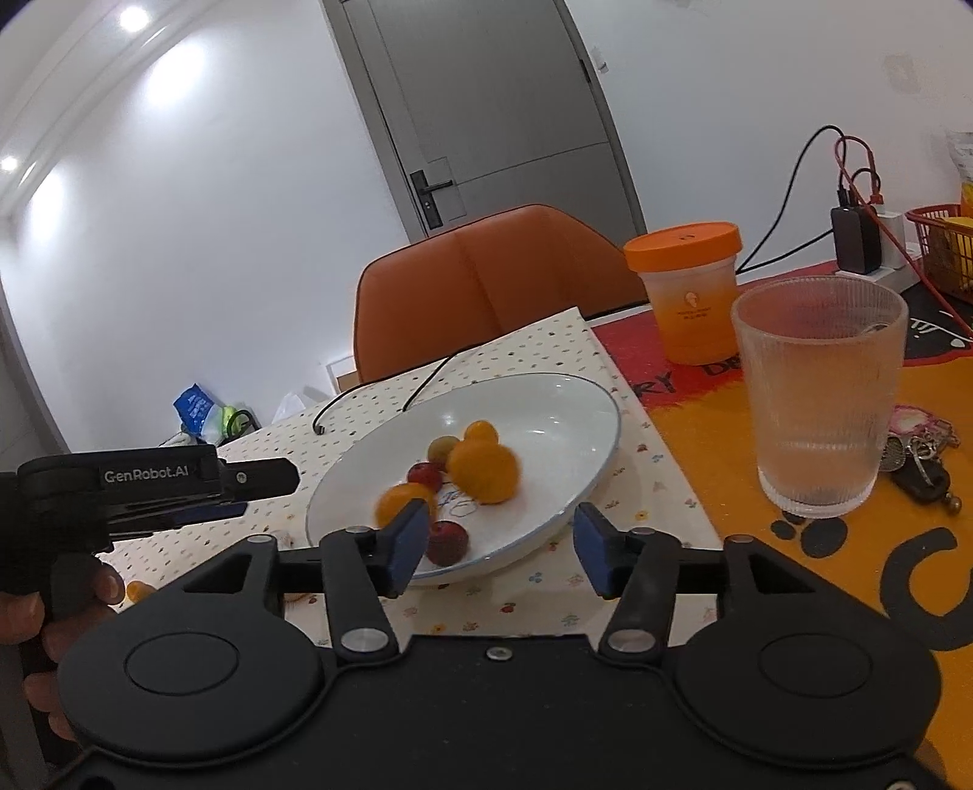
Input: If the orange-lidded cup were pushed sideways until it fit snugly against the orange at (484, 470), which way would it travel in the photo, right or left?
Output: left
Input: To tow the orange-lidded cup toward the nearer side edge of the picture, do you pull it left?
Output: no
